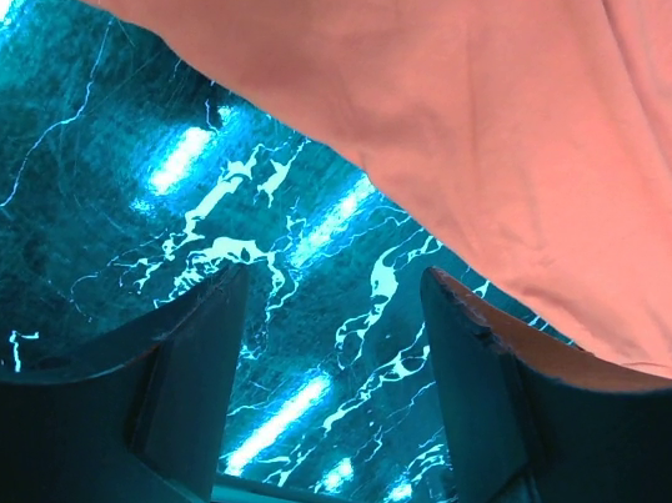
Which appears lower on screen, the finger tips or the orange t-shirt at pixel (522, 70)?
the finger tips
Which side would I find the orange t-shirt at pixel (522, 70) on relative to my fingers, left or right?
right
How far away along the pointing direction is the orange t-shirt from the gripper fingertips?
about 0.097 m
